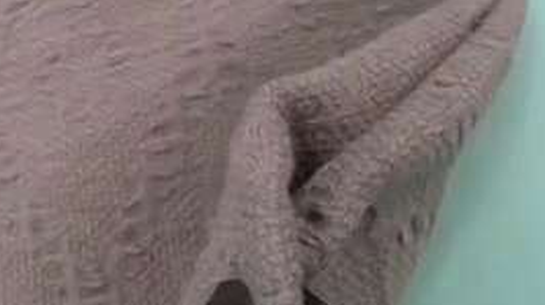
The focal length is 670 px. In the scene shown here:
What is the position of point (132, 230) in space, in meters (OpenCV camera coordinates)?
(-0.036, 0.020, 0.168)

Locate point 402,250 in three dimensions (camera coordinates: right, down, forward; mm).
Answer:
(29, 22, 151)

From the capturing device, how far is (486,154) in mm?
175

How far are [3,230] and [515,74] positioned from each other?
0.472 feet

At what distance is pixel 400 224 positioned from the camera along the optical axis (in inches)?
5.90

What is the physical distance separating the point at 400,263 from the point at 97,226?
0.252ft

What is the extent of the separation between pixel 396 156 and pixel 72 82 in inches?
3.88

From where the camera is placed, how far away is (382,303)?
146 millimetres

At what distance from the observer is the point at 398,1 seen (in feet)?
0.59

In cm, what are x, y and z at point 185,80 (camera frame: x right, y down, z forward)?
(-2.4, -1.9, 18.1)

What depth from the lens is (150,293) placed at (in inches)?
6.32

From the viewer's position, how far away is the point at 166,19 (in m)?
0.19

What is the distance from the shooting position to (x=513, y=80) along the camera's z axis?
0.607 ft

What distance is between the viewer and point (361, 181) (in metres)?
0.14

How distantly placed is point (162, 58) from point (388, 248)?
83mm

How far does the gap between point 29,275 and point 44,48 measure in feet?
0.23

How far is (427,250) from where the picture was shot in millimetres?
162

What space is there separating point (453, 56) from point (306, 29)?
0.127 feet
